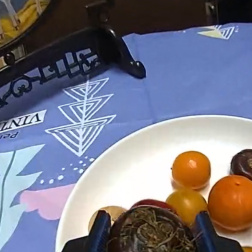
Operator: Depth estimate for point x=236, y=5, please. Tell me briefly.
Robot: I'd estimate 0.958 metres.
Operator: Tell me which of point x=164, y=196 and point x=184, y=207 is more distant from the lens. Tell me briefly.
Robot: I think point x=164, y=196.
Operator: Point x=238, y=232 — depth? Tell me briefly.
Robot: The camera is 0.189 metres from point x=238, y=232.
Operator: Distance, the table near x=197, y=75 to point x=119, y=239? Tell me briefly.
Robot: My estimate is 0.358 metres.
